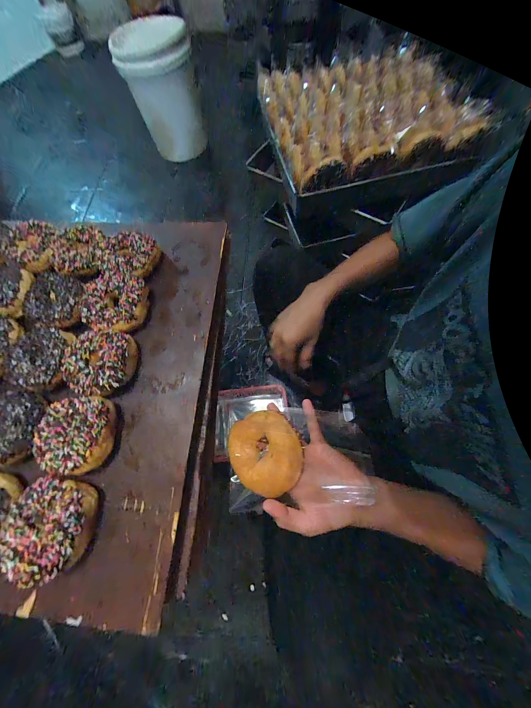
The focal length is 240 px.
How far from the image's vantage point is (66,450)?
0.925ft

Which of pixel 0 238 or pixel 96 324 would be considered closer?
pixel 96 324

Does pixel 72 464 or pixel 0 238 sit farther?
pixel 0 238

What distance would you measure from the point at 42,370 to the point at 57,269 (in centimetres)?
18.0

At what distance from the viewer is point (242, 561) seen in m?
0.324

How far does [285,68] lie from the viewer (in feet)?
1.668

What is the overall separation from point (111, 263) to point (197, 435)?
30.2 cm

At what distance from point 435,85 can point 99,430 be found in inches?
36.17

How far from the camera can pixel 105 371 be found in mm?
315

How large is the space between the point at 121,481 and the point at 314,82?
856mm

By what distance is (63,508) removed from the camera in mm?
263

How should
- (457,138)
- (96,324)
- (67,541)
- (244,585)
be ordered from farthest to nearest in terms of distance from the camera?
(457,138)
(96,324)
(244,585)
(67,541)

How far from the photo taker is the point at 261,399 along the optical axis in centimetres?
74.8

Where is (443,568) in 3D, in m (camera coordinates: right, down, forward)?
(0.191, 0.231, 0.255)

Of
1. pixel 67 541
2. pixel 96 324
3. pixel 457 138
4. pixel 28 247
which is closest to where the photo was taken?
pixel 67 541

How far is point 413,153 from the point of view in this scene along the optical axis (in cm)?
47.0

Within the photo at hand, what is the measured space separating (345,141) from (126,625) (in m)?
0.811

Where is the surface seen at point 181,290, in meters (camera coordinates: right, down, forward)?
(-0.140, -0.106, 0.393)

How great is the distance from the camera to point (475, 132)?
46.3cm

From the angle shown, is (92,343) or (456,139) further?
(456,139)

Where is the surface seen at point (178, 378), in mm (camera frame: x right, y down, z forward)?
(-127, 36, 347)

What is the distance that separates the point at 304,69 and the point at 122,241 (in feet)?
1.964

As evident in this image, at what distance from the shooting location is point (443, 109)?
1.570 ft
